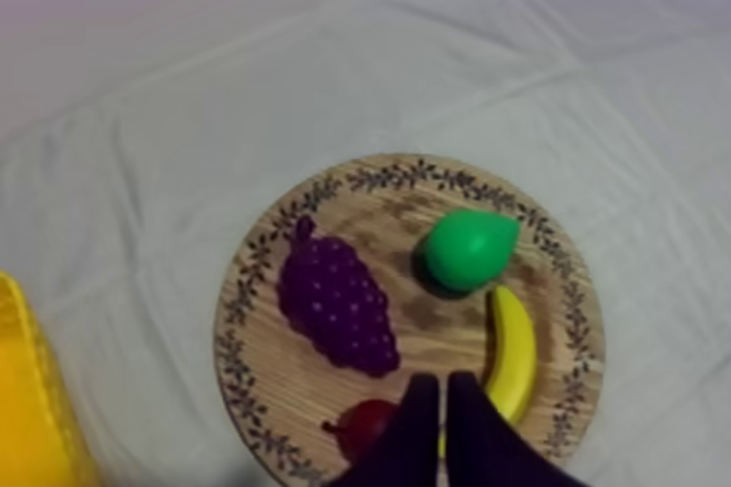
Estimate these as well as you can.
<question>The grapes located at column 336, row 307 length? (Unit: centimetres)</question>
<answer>11.8 cm</answer>
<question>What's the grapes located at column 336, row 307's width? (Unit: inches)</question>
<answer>2.8 in</answer>
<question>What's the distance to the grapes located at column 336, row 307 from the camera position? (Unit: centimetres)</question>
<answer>40.4 cm</answer>
